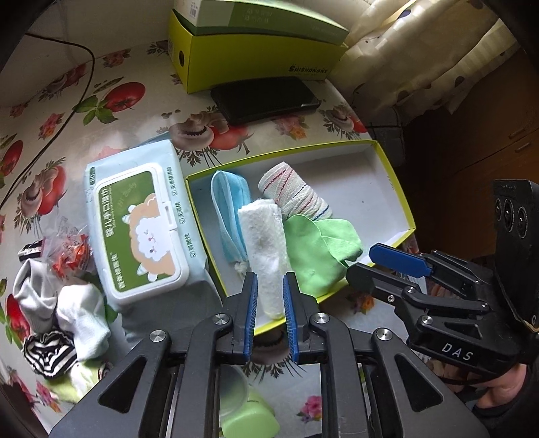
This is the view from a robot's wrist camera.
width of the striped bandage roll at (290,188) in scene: 0.038 m
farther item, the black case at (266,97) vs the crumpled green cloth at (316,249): the black case
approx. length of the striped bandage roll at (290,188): 0.064 m
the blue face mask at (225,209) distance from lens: 0.172 m
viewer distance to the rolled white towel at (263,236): 0.168 m
